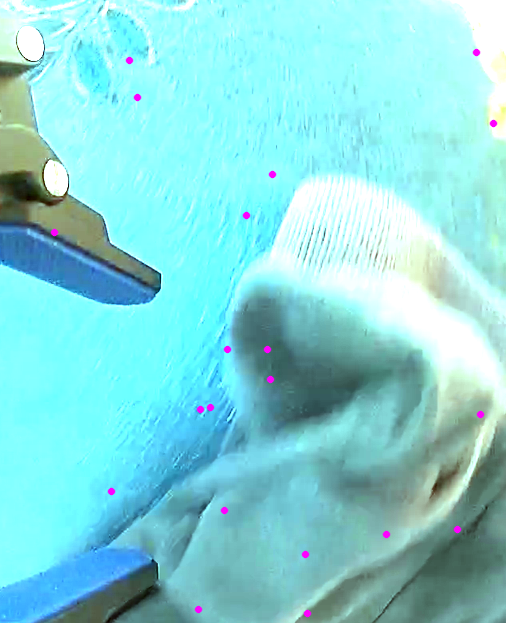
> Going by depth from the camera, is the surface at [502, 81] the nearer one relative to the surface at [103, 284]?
No
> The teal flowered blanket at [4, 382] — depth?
16.7 centimetres
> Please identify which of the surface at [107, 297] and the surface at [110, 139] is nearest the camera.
The surface at [107, 297]
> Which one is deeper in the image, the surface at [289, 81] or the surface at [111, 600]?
The surface at [289, 81]
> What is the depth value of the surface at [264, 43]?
16.4 centimetres
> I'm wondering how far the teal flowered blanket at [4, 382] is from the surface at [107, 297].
8.5 centimetres
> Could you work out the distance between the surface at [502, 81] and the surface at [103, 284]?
19.0 centimetres
